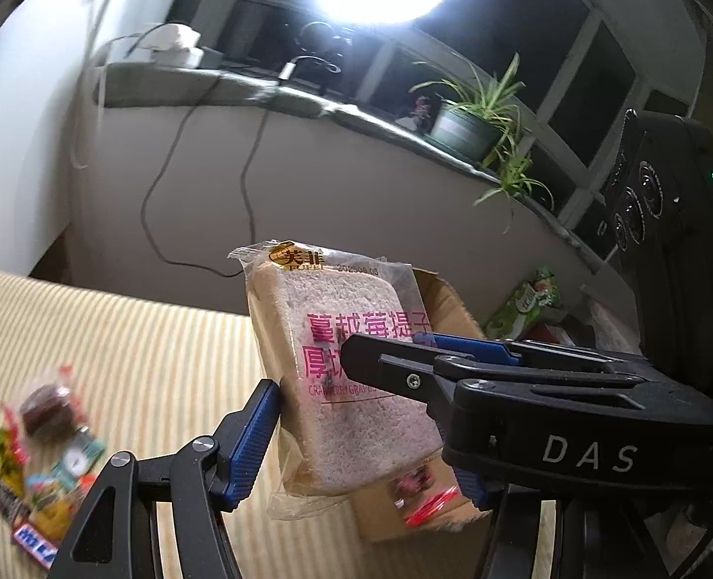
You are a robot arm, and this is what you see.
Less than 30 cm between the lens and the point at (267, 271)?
yes

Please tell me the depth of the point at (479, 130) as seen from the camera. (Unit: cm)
approx. 55.2 cm

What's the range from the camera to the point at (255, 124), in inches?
approx. 16.6 in

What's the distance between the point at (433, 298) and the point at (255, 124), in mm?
approx. 389 mm

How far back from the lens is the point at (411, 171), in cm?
approx. 54.8 cm

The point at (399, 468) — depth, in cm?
approx. 11.1 cm

